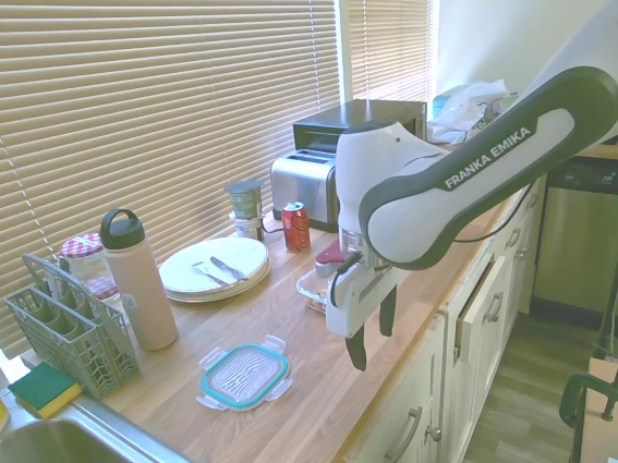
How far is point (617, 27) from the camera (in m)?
0.333
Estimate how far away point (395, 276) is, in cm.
63.9
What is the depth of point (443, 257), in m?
0.420
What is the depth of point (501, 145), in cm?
35.7
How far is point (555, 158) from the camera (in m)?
0.348
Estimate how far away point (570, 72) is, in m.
0.334
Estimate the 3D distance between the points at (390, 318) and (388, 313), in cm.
1.0
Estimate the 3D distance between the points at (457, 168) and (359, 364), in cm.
35.9
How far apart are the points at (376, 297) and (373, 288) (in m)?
0.022
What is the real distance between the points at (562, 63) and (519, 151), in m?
0.077
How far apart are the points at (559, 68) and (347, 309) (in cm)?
33.7
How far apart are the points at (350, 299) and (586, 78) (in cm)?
33.4
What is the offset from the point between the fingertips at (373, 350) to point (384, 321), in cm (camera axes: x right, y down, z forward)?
1.9, -4.0, 2.0
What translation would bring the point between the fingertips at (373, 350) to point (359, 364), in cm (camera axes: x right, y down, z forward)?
-2.3, 0.8, -4.5
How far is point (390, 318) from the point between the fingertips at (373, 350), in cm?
5.6
